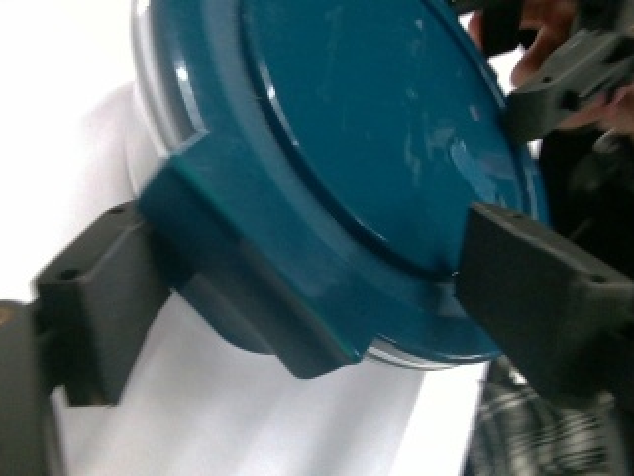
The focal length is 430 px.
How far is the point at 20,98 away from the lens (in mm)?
124

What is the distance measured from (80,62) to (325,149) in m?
0.107

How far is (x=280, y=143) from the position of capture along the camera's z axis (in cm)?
8.9

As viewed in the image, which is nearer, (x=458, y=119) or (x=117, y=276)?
(x=117, y=276)

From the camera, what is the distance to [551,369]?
8.1 cm

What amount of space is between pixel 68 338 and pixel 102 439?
1.93 inches

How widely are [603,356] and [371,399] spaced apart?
9.6 centimetres

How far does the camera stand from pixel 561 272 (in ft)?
0.259

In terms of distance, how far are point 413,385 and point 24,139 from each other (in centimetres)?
16.5

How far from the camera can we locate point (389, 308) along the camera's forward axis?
92 mm

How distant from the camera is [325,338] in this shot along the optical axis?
81 mm

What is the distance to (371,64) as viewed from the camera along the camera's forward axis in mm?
117

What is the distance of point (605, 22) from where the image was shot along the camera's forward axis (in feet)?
0.494

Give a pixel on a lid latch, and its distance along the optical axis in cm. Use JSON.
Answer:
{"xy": [250, 288], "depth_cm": 8.2}

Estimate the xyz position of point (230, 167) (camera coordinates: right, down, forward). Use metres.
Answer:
(-0.016, -0.013, 0.078)

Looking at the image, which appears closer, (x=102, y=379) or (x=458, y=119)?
(x=102, y=379)

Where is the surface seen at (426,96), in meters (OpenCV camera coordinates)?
(0.033, -0.043, 0.133)
